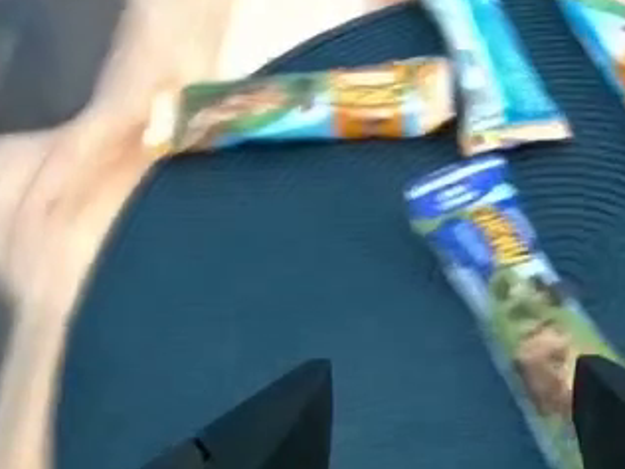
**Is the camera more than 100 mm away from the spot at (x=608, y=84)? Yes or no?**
yes

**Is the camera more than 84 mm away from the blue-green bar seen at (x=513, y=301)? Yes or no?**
yes

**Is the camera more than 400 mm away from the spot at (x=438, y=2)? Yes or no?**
no

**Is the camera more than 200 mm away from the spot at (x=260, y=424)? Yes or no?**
no

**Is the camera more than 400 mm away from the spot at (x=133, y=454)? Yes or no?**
no

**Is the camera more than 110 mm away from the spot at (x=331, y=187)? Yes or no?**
yes

